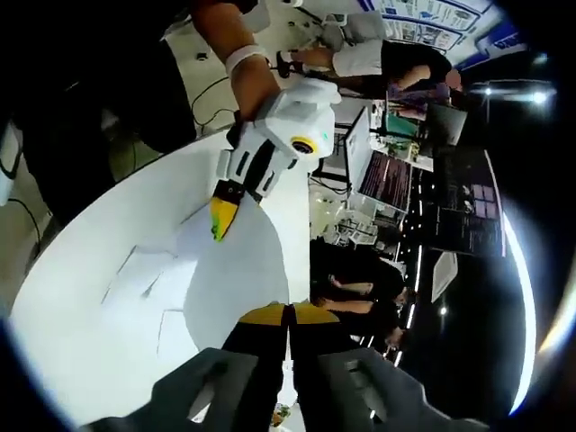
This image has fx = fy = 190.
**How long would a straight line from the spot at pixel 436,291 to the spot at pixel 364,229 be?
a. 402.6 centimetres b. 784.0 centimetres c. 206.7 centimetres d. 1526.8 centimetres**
c

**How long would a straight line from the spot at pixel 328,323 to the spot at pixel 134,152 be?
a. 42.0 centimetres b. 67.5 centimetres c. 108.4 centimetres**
c

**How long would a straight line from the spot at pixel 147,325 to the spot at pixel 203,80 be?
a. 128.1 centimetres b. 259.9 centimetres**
a

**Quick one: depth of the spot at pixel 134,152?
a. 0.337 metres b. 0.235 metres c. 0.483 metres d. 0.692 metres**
d

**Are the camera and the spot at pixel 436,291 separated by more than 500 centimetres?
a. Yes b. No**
b

